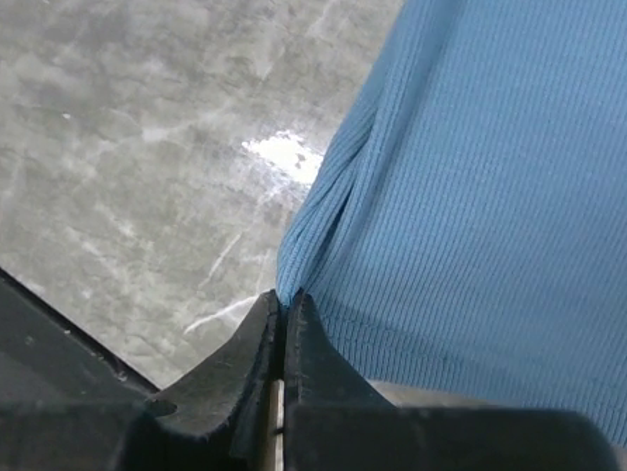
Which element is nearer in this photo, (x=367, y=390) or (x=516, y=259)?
(x=367, y=390)

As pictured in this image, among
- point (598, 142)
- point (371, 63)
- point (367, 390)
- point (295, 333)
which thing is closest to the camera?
point (367, 390)

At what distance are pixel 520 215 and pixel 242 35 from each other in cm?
10.7

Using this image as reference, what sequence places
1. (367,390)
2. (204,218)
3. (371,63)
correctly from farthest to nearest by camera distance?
1. (204,218)
2. (371,63)
3. (367,390)

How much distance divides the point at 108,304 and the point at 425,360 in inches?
5.36

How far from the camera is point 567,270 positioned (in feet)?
0.491

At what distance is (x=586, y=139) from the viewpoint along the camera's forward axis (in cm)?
14.5

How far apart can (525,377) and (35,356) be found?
206 mm

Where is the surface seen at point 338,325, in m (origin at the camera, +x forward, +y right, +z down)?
(0.159, 0.007, 0.026)

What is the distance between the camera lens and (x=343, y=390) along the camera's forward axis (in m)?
0.083

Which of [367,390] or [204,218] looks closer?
[367,390]

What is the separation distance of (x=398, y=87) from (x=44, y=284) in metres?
0.178

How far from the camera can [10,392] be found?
25.6 centimetres

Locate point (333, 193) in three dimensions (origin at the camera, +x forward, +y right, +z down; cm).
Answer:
(15.0, 0.5, -1.1)

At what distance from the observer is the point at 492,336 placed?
0.155 meters

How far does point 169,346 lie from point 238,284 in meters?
0.044

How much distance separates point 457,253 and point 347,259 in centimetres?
3.0

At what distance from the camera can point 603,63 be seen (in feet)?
0.464

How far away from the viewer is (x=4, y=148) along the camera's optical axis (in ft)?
0.766

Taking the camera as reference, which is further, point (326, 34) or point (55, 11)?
point (55, 11)

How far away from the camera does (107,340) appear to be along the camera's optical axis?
0.761ft

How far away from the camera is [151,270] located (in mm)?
217

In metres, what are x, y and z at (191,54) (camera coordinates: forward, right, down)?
(0.193, -0.043, -0.064)
